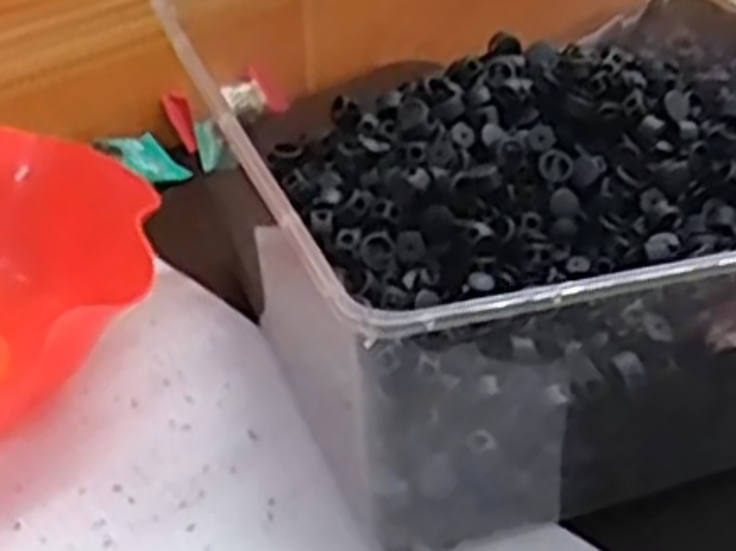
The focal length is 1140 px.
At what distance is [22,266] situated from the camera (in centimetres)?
60.2

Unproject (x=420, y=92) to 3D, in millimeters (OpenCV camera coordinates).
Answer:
(29, -96, 598)

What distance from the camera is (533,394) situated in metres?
0.427

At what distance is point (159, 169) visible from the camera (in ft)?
2.381

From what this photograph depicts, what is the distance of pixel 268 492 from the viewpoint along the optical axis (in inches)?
19.29

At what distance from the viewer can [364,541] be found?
46.4 cm

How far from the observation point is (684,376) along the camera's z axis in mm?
434

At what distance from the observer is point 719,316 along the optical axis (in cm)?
42.7

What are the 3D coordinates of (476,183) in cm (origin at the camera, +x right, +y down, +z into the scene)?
(5.3, -4.4, 54.4)

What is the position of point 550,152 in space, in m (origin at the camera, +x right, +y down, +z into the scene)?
(0.092, -0.061, 0.564)

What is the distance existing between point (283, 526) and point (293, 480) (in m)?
0.023

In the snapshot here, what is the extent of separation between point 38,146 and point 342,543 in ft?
0.936

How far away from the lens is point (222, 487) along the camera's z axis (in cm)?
49.5

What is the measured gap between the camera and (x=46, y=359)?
1.598 feet
